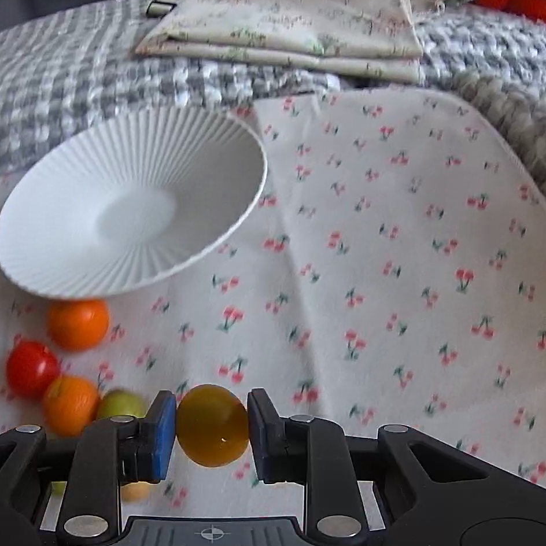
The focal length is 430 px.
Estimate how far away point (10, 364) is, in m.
0.252
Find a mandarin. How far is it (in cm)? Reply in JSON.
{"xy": [77, 323], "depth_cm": 26.1}
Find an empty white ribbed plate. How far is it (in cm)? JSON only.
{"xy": [51, 180], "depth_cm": 35.3}
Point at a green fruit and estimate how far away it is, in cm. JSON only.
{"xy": [121, 404], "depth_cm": 22.6}
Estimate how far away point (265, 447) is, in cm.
9.6
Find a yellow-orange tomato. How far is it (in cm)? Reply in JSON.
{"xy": [211, 433], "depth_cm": 12.8}
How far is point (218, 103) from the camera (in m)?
0.388
